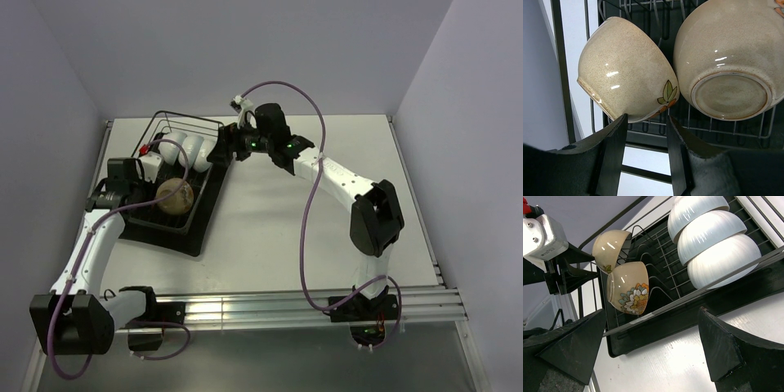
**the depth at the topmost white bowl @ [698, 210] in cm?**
25.6 centimeters from the camera.

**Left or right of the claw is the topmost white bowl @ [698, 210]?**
Pretty sure it's right.

